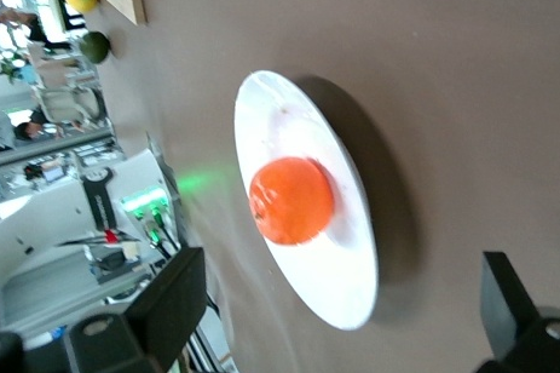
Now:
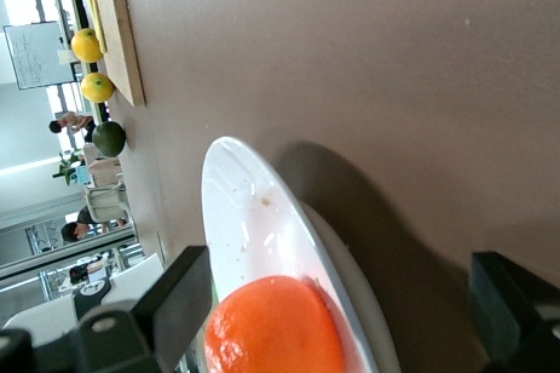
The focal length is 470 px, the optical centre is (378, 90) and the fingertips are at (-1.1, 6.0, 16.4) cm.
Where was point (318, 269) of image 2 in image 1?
[319, 152]
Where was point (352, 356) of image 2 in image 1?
[339, 201]
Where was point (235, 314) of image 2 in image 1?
[271, 175]
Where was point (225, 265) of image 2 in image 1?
[248, 152]
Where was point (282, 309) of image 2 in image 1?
[298, 173]
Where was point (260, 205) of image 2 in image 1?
[279, 113]
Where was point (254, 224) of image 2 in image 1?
[273, 125]
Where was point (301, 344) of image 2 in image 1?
[310, 193]
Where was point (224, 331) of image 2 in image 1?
[265, 184]
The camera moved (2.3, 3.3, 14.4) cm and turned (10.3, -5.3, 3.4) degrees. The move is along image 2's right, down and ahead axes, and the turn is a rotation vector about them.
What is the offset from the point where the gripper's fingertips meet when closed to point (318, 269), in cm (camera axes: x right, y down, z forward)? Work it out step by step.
Match in image 1: (319, 152)
Lens distortion: small
Corrected for the turn = (319, 152) rotated by (-10.3, 5.3, -3.4) degrees = (368, 243)
Parallax in x = 368 - 318 = 50 px
Pixels from centre = 368 - 378 = -10 px
Depth = (focal length * move right - pixels from centre * move ahead) / parallax = (470 * 2.3 - (-10) * 14.4) / 50 = (1081 - (-144)) / 50 = 1225 / 50 = 24.5 cm
Right of the camera = (x - centre x) * depth / focal length = (318 - 378) * 24.5 / 470 = -3.1 cm
Down from the camera = (y - centre y) * depth / focal length = (269 - 90) * 24.5 / 470 = 9.3 cm
Offset = (right, down, depth) - fingertips = (-3.1, 9.3, 24.5) - (-1.1, 6.0, 16.4) = (-2.0, 3.3, 8.1) cm
Would closing now pinch that exact spot? no
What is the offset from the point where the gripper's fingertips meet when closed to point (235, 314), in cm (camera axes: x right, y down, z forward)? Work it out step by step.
Match in image 1: (271, 175)
Lens distortion: small
Corrected for the turn = (271, 175) rotated by (-10.3, 5.3, -3.4) degrees = (320, 269)
Parallax in x = 320 - 235 = 85 px
Pixels from centre = 320 - 378 = -58 px
Depth = (focal length * move right - pixels from centre * move ahead) / parallax = (470 * 2.3 - (-58) * 14.4) / 85 = (1081 - (-835.2)) / 85 = 1916.2 / 85 = 22.5 cm
Right of the camera = (x - centre x) * depth / focal length = (235 - 378) * 22.5 / 470 = -6.8 cm
Down from the camera = (y - centre y) * depth / focal length = (314 - 90) * 22.5 / 470 = 10.7 cm
Offset = (right, down, depth) - fingertips = (-6.8, 10.7, 22.5) - (-1.1, 6.0, 16.4) = (-5.7, 4.7, 6.1) cm
Would closing now pinch that exact spot? no
